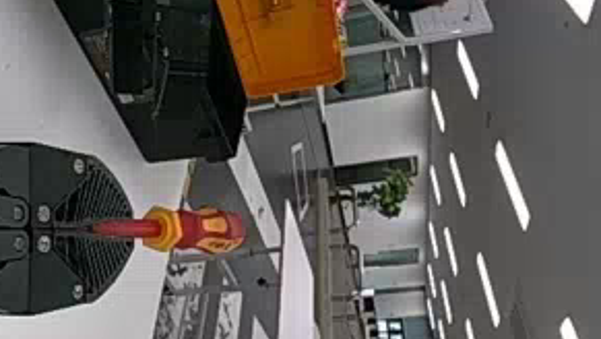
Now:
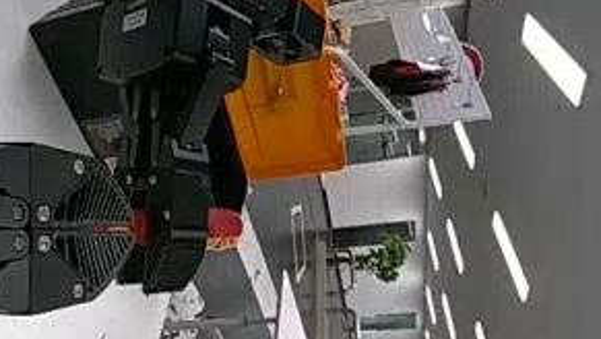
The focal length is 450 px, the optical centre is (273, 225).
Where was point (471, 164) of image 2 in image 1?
[475, 90]
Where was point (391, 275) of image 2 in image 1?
[393, 211]
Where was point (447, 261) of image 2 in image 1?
[449, 194]
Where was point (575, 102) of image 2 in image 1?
[583, 18]
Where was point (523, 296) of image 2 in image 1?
[524, 225]
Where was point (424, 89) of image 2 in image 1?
[424, 4]
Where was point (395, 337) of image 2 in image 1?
[398, 273]
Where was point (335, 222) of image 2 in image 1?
[336, 160]
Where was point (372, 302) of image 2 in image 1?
[376, 239]
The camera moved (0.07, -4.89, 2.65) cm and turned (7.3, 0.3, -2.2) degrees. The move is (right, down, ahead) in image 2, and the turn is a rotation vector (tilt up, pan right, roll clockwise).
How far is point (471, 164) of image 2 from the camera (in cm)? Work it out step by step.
Same point in image 1: (475, 90)
Lens distortion: small
With the camera's turn undone = (475, 90) rotated by (-7.3, -0.3, 2.2) degrees = (470, 158)
Shift in y = 158 − 164 = -6 px, too small to triangulate
Depth by eye ≈ 684.7 cm
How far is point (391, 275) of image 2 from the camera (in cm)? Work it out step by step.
Same point in image 1: (393, 211)
Lens distortion: small
With the camera's turn undone = (393, 211) rotated by (-7.3, -0.3, 2.2) degrees = (390, 273)
Shift in y = 273 − 275 = -2 px, too small to triangulate
Depth by eye ≈ 947.9 cm
